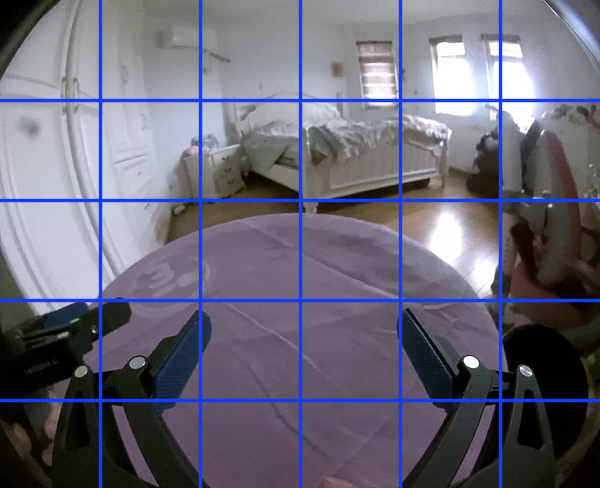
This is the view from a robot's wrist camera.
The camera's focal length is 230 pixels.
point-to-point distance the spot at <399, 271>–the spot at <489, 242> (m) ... 1.62
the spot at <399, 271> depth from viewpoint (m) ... 0.28
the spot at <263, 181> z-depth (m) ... 2.95
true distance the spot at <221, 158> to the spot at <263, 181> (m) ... 0.70
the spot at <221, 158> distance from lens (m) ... 2.41
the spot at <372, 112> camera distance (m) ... 3.46
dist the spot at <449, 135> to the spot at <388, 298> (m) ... 2.83
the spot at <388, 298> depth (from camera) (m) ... 0.24
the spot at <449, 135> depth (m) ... 2.06
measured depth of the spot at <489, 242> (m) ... 1.29
